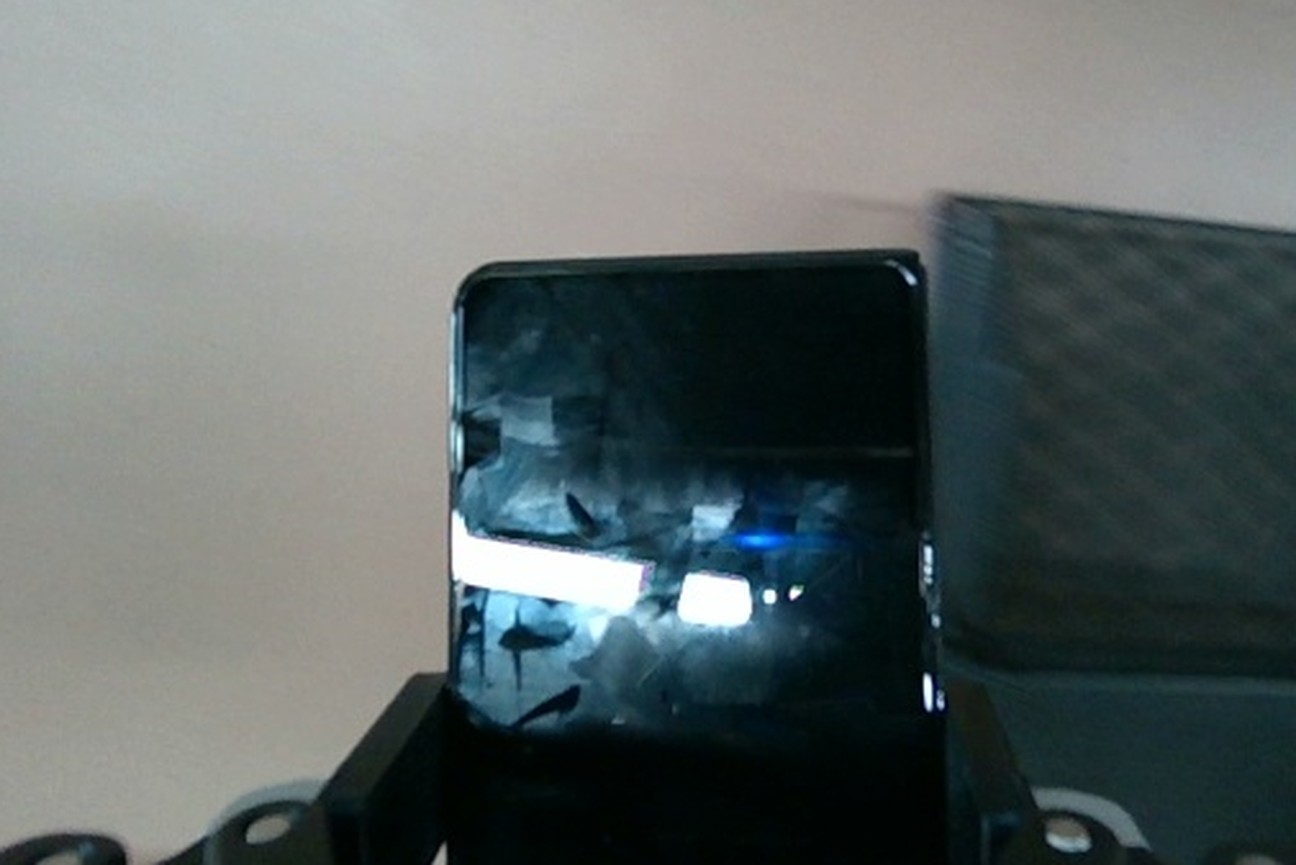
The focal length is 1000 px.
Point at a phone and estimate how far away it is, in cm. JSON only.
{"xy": [694, 437], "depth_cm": 15.4}
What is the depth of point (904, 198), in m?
0.41
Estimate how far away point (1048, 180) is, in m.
0.42
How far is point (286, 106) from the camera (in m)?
0.39
